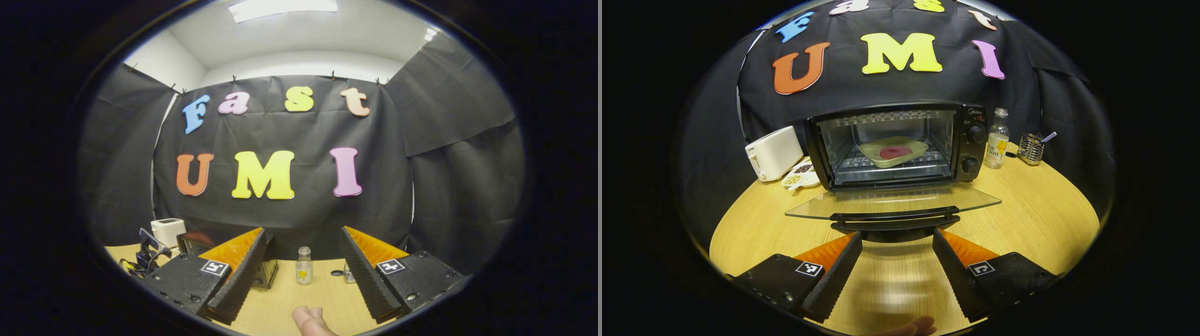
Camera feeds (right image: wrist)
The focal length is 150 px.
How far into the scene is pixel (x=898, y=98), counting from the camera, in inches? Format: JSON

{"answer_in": 20.1}

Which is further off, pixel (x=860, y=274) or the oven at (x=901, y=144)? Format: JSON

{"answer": "oven at (x=901, y=144)"}

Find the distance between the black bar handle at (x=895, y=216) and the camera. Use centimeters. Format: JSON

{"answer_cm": 13.6}

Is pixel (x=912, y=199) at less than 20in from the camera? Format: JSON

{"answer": true}

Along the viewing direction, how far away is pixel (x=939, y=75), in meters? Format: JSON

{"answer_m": 0.471}

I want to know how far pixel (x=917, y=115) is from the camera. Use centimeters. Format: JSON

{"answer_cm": 23.0}

